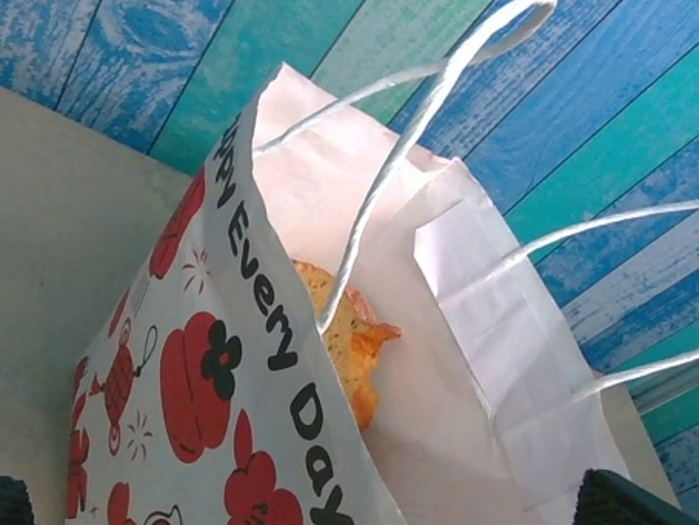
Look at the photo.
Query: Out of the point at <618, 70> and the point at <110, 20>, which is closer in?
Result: the point at <110, 20>
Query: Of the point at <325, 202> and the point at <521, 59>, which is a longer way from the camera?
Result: the point at <521, 59>
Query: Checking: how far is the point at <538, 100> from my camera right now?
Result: 62.2 centimetres
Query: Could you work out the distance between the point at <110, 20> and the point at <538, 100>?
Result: 41.1 centimetres
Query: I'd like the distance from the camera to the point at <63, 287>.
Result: 43.2 centimetres
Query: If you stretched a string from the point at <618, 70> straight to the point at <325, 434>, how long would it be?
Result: 56.7 centimetres
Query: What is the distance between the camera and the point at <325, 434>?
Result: 16.1 centimetres
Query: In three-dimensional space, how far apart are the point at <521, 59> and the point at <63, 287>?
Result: 45.5 centimetres
